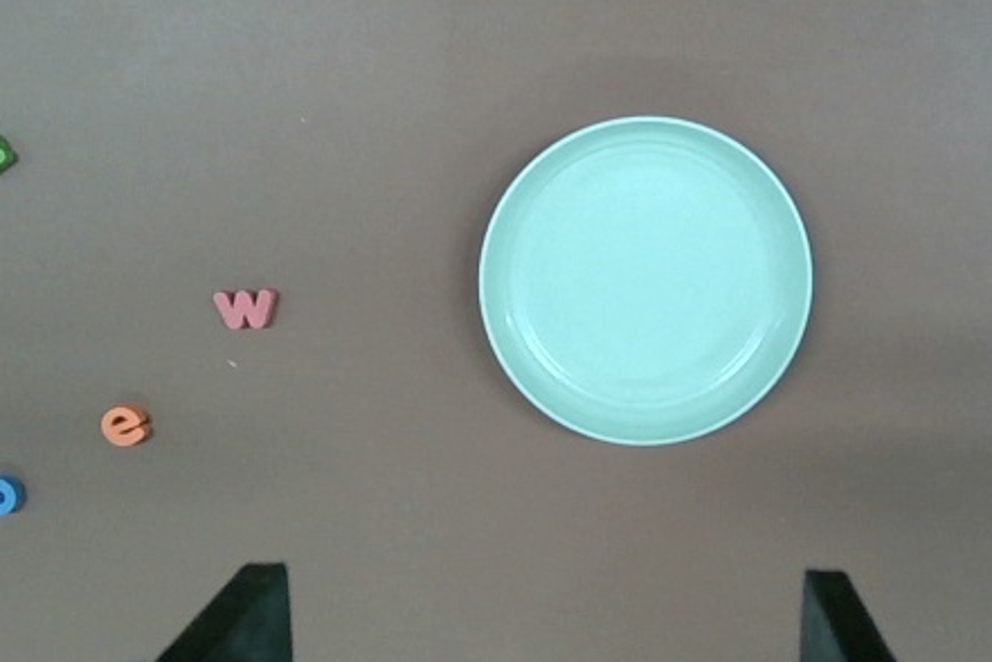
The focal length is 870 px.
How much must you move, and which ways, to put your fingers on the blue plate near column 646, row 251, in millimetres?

right 36; up 29; forward 378

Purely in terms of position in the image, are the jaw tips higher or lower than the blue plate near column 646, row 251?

lower

